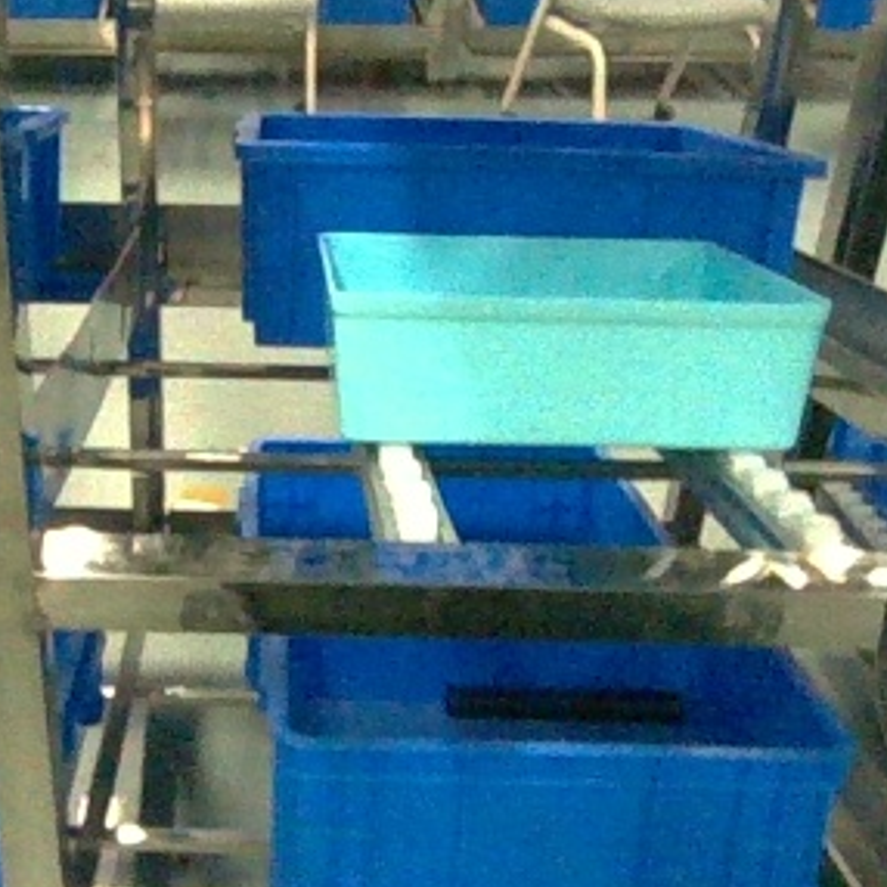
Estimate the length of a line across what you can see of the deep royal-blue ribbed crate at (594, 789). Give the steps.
True size ≈ 41.0 cm
Opposite edges: (274, 780), (832, 796)
Apparent size = √((832 - 274)² + (796 - 780)²) = 558 px
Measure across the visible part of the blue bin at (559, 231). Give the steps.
True size ≈ 45.6 cm
Opposite edges: (243, 231), (792, 231)
Apparent size = 792 - 243 = 549 px
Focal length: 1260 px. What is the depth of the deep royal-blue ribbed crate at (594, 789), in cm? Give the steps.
Depth = focal length × true size / apparent size = 1260 × 41.0 / 558 = 92.6 cm
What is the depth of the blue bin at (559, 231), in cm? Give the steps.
Depth = focal length × true size / apparent size = 1260 × 45.6 / 549 = 104.7 cm
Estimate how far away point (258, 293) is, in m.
1.070
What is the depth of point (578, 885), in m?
0.956
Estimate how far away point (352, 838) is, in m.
0.945
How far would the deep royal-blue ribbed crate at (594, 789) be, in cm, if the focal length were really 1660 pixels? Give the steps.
Depth = focal length × true size / apparent size = 1660 × 41.0 / 558 = 122.0 cm
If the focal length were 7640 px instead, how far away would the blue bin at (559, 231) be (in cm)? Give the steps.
Depth = focal length × true size / apparent size = 7640 × 45.6 / 549 = 634.6 cm
